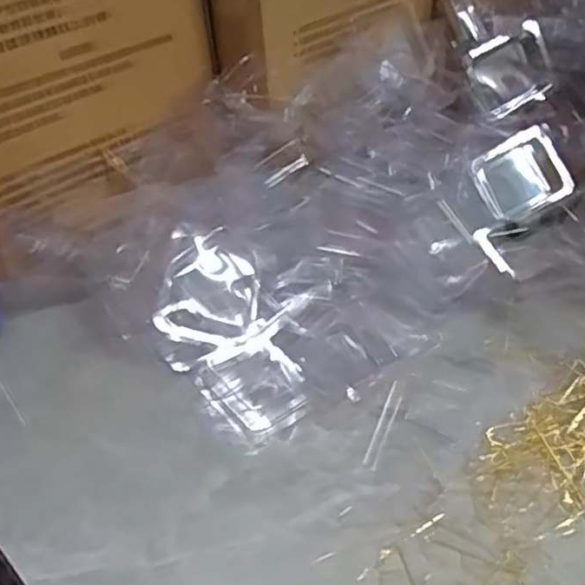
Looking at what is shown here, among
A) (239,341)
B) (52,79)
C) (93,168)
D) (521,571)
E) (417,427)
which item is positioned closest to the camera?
(521,571)

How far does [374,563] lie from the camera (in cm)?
39.0

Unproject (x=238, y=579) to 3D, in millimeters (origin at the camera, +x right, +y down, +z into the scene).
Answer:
(-31, 175, 392)

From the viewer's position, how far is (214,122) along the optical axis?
66.9 centimetres

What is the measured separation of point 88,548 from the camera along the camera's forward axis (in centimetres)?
41.5

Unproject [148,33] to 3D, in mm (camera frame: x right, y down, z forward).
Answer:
(-126, -233, 632)

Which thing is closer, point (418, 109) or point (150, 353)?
point (150, 353)

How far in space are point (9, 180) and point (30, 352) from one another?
15.6cm

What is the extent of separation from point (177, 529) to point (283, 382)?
0.134 m

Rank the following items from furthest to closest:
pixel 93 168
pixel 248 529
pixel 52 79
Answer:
pixel 93 168 → pixel 52 79 → pixel 248 529

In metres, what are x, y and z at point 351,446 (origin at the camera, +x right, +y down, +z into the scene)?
(0.043, 0.110, 0.454)

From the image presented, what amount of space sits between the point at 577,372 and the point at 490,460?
0.357 feet

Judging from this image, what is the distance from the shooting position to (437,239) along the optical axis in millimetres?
606

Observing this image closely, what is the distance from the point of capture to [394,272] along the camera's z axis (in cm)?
58.6

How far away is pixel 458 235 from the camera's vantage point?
60.2 centimetres

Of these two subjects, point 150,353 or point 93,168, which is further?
point 93,168

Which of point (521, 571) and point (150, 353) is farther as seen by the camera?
point (150, 353)

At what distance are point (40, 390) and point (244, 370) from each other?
15.9 centimetres

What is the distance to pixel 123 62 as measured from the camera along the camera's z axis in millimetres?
629

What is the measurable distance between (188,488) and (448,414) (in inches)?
7.64

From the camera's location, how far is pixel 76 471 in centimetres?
46.5

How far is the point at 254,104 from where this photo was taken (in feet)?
2.199

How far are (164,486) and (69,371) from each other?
14.3 cm
